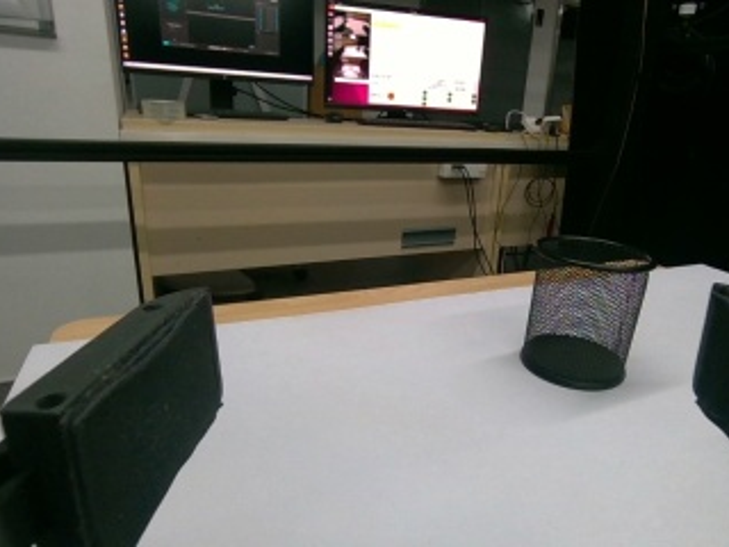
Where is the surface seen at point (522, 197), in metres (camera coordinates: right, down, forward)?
(0.585, -0.282, 1.783)

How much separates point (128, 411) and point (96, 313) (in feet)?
4.809

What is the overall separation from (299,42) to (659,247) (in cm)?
127.2

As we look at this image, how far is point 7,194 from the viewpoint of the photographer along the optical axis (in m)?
1.218

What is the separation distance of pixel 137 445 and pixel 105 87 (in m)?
1.349

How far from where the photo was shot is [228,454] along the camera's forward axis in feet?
0.932

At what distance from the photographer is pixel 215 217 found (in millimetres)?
1435

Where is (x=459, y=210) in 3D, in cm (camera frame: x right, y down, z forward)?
(33.2, -21.9, 170.6)

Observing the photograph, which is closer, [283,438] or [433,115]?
[283,438]

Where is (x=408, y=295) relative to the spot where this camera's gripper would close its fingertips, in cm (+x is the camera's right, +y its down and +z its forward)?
(3.4, 1.8, 46.3)

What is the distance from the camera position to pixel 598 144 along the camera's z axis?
1431 mm

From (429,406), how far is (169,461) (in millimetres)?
274

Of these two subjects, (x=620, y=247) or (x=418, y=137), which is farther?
(x=418, y=137)

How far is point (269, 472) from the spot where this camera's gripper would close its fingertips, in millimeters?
200

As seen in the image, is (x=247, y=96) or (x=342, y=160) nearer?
(x=342, y=160)

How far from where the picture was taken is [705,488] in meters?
0.259

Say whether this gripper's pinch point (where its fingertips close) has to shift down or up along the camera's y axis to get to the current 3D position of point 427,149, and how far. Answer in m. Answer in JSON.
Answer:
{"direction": "up", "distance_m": 0.328}

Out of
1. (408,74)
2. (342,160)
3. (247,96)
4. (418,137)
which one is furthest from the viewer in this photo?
(247,96)

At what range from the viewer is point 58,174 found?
1241 mm

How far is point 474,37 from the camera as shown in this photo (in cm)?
183.7

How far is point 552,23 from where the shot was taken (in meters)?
2.895

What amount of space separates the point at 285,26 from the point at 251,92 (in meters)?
0.512

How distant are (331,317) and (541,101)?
305.4 cm

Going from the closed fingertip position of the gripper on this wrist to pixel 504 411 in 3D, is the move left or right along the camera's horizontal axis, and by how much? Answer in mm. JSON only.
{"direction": "right", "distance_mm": 77}

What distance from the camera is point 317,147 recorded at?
1165 mm

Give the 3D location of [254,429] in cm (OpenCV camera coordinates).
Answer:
(-6.6, 9.5, 30.6)

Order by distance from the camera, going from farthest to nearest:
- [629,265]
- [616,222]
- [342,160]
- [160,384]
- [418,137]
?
[418,137], [616,222], [342,160], [629,265], [160,384]
